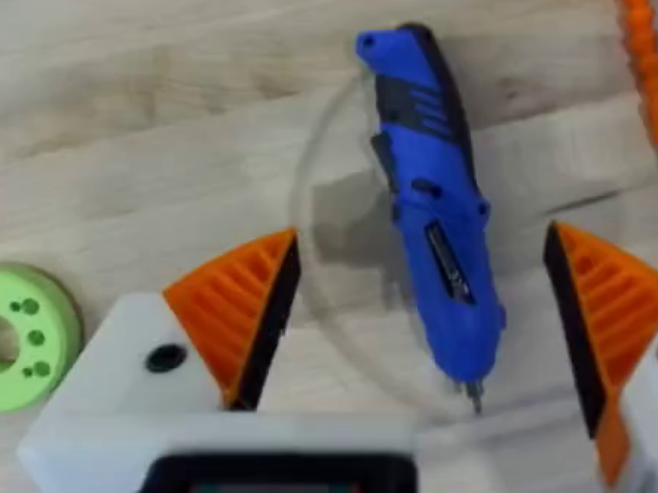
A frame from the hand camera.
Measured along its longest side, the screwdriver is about 0.205 metres.
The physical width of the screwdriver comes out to 0.054 metres.
